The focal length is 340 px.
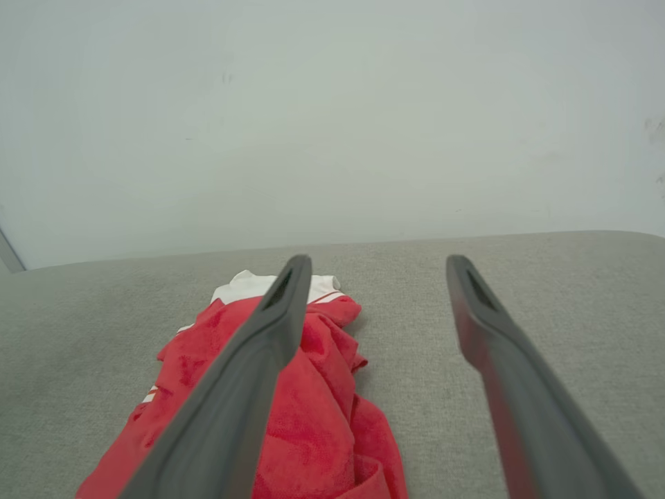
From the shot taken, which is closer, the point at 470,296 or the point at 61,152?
the point at 470,296

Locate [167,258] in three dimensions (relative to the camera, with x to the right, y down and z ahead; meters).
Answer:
(-0.261, 0.015, 0.569)

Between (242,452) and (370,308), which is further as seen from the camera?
(370,308)

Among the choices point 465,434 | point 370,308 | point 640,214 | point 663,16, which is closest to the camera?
point 465,434

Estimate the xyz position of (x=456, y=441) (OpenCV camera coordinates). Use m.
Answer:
(0.077, 0.121, 0.204)

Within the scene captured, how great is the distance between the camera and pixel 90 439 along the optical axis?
0.850 feet

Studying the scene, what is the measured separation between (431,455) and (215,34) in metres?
0.65

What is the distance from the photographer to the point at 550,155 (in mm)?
534

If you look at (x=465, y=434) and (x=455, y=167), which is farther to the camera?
(x=455, y=167)

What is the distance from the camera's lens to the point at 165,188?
2.331ft

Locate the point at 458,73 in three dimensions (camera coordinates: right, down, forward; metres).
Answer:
(0.201, -0.281, 0.514)

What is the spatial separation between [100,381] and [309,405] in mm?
225

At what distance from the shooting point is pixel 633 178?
51.9 cm

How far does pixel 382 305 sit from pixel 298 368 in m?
0.15

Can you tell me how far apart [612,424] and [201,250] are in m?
0.74

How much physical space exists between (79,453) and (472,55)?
2.127 ft

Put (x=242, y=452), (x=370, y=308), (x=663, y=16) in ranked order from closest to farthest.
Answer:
(x=242, y=452) < (x=370, y=308) < (x=663, y=16)

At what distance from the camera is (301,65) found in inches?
22.04

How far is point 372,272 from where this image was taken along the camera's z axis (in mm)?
399

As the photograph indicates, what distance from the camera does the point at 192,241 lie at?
0.75 meters

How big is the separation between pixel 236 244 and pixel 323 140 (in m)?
0.29

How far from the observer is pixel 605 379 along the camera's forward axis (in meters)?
0.22

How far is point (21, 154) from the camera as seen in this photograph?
743 mm
